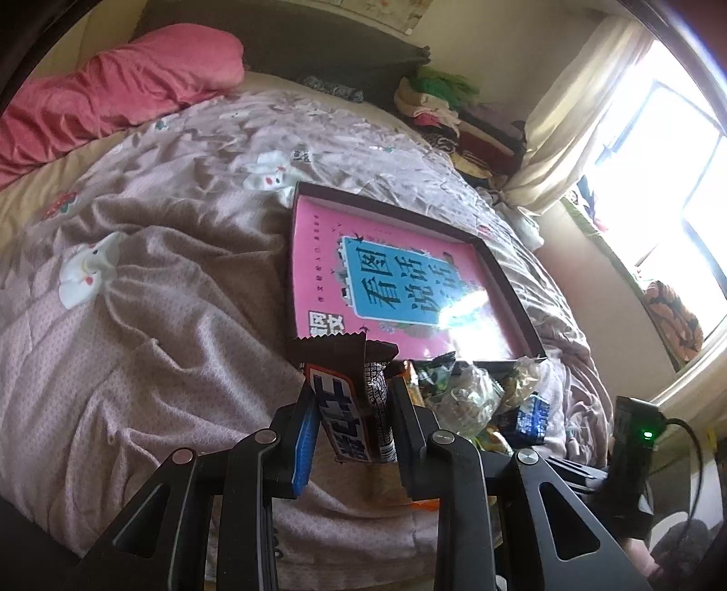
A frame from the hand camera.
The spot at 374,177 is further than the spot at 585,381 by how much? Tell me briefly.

Looks like 13 cm.

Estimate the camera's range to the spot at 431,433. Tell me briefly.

8 cm from the camera.

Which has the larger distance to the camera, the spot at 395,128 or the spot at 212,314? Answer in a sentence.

The farther one is the spot at 395,128.

